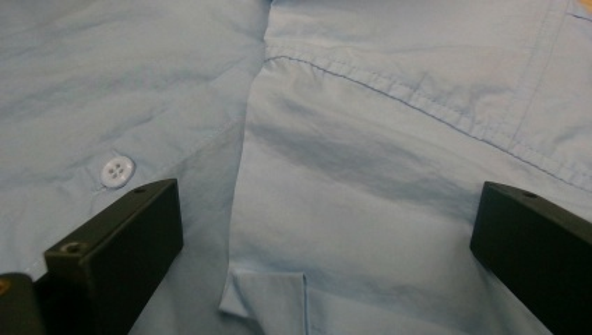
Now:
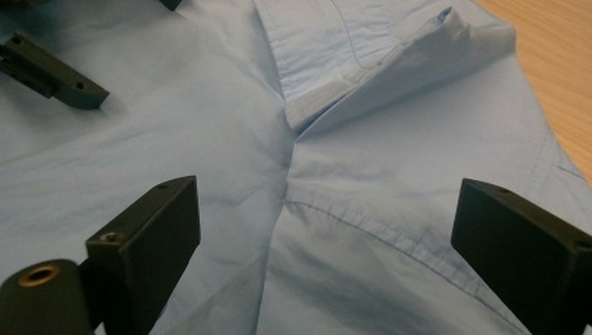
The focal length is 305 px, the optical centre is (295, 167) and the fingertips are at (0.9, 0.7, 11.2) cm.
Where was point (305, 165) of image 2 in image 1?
[284, 24]
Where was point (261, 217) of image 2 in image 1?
[239, 86]
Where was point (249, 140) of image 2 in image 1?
[225, 23]
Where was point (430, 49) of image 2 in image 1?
out of view
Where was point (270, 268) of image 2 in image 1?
[249, 127]
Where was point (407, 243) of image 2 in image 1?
[403, 90]
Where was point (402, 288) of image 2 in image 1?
[400, 133]
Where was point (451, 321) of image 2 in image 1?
[457, 161]
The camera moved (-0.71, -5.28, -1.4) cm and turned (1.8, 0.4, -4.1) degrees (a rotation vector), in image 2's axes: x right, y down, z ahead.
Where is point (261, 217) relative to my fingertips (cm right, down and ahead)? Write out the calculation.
Match in image 1: (239, 86)
Lens distortion: small
With the camera's turn undone = (239, 86) rotated by (-1.8, -0.4, 4.1) degrees = (243, 92)
Disparity in y = 92 - 217 = -125 px
Pixels from centre = 92 - 167 = -75 px
Depth = (focal length · move down - pixels from centre · move ahead) / disparity = (305 · (-5.28) - (-75) · (-1.4)) / (-125) = (-1610.4 - 105) / (-125) = -1715.4 / (-125) = 13.7 cm
Right of the camera = (x - centre x) · depth / focal length = (261 - 295) · 13.7 / 305 = -1.5 cm
Down from the camera = (y - centre y) · depth / focal length = (217 - 167) · 13.7 / 305 = 2.2 cm
From the fingertips = (right, down, depth) - fingertips = (-1.5, 2.2, 13.7) - (0.9, 0.7, 11.2) = (-2.4, 1.5, 2.5) cm
If I closed now, would that point be between the fingertips? no
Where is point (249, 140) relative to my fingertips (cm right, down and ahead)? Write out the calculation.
Match in image 1: (225, 23)
Lens distortion: small
With the camera's turn undone = (225, 23) rotated by (-1.8, -0.4, 4.1) degrees = (234, 30)
Disparity in y = 30 - 140 = -110 px
Pixels from centre = 30 - 167 = -137 px
Depth = (focal length · move down - pixels from centre · move ahead) / disparity = (305 · (-5.28) - (-137) · (-1.4)) / (-110) = (-1610.4 - 191.8) / (-110) = -1802.2 / (-110) = 16.4 cm
Right of the camera = (x - centre x) · depth / focal length = (249 - 295) · 16.4 / 305 = -2.5 cm
Down from the camera = (y - centre y) · depth / focal length = (140 - 167) · 16.4 / 305 = -1.5 cm
From the fingertips = (right, down, depth) - fingertips = (-2.5, -1.5, 16.4) - (0.9, 0.7, 11.2) = (-3.4, -2.2, 5.2) cm
If I closed now, would that point be between the fingertips? no
